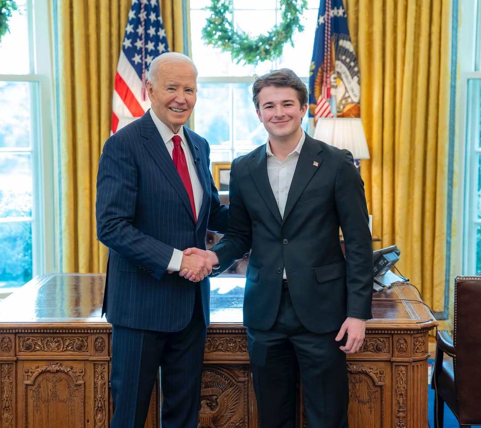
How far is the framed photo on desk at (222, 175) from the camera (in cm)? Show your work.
Opposite edges: (221, 161), (221, 191)
True span ≈ 24.0 cm
Apparent span = 191 − 161 = 30 px
Focal length ≈ 560 px
Distance = focal length × true span ÷ apparent span = 560 × 24.0 ÷ 30 = 448.0 cm
